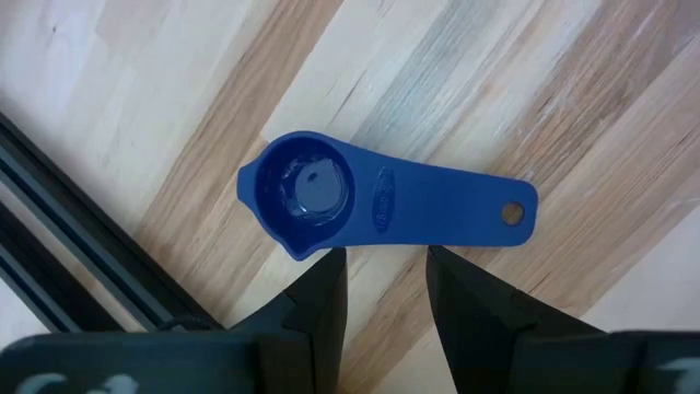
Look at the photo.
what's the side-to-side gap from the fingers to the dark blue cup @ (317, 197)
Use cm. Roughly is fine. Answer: 3 centimeters to the left
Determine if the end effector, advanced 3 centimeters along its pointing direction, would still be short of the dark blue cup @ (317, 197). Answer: yes
